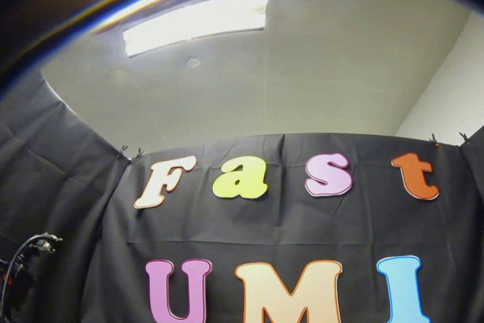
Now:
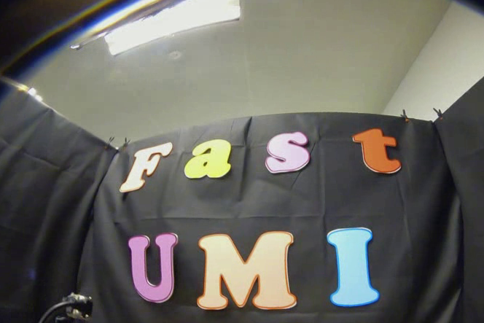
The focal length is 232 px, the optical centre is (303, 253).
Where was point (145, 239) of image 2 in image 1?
[167, 264]
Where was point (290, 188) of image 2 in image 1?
[334, 213]
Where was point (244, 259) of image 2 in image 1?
[290, 291]
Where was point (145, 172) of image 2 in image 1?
[164, 187]
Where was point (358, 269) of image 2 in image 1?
[410, 297]
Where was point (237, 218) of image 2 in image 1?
[277, 244]
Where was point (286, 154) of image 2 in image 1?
[326, 177]
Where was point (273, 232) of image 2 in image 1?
[320, 261]
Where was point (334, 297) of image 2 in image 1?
out of view
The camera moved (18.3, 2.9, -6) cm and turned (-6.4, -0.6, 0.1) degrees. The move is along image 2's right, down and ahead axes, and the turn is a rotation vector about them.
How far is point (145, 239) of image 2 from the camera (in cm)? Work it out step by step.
Match in image 1: (167, 264)
Lens distortion: too large to triangulate
Depth ~ 84.6 cm
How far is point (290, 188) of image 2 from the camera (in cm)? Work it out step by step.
Match in image 1: (334, 213)
Lens distortion: too large to triangulate
Depth ~ 90.8 cm
